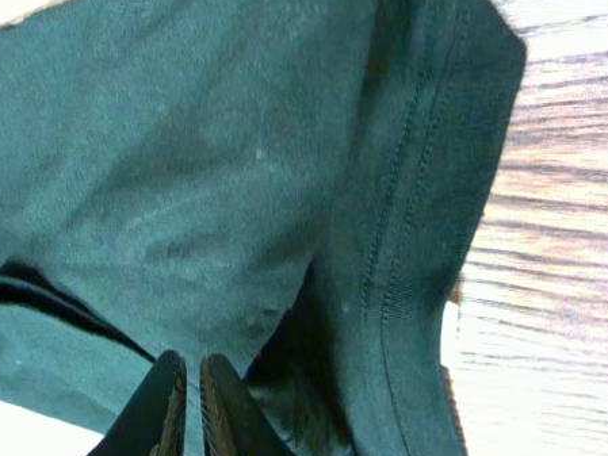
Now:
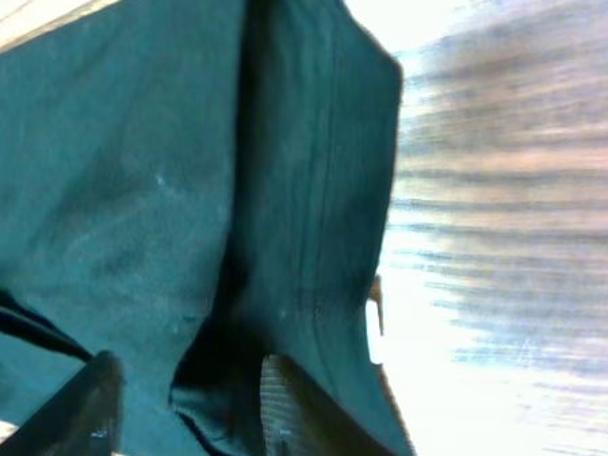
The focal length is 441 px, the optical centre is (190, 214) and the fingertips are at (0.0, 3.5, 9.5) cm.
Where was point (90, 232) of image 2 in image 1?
[158, 208]
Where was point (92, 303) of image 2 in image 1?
[146, 288]
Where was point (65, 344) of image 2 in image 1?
[105, 330]
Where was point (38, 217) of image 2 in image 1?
[82, 190]
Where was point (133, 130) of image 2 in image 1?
[218, 96]
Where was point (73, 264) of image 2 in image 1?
[128, 244]
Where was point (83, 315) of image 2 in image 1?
[132, 300]
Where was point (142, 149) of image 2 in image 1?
[234, 117]
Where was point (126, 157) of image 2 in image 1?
[209, 126]
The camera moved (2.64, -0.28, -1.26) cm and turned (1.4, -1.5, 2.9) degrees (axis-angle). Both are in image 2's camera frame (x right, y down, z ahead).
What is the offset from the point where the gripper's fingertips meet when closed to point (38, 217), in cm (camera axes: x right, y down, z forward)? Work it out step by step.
In image 1: (82, 190)
Lens distortion: small
With the camera's turn undone = (82, 190) rotated by (-1.4, 1.5, -2.9) degrees = (93, 206)
Shift in x = 93 - 38 = 55 px
Pixels from centre = 93 - 190 = -97 px
Depth = (focal length × move right - pixels from centre × move ahead) / shift = (441 × 2.64 - (-97) × (-1.26)) / 55 = (1164.24 - 122.22) / 55 = 1042.02 / 55 = 18.9 cm
Right of the camera = (x - centre x) × depth / focal length = (38 - 190) × 18.9 / 441 = -6.5 cm
Down from the camera = (y - centre y) × depth / focal length = (217 - 214) × 18.9 / 441 = 0.1 cm
Offset = (right, down, depth) - fingertips = (-6.5, 0.1, 18.9) - (0.0, 3.5, 9.5) = (-6.5, -3.4, 9.4) cm
Between the fingers? no
